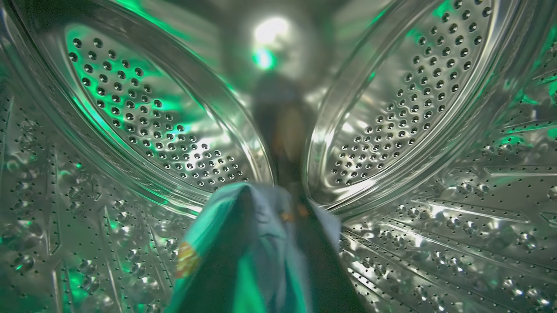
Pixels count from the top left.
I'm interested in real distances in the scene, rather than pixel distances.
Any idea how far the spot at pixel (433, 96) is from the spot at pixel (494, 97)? Roughly 6.4cm.
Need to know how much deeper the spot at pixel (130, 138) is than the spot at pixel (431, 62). Roughly 4.3cm.
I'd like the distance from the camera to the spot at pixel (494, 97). Roughly 23.4cm.
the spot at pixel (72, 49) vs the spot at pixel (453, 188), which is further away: The spot at pixel (453, 188).
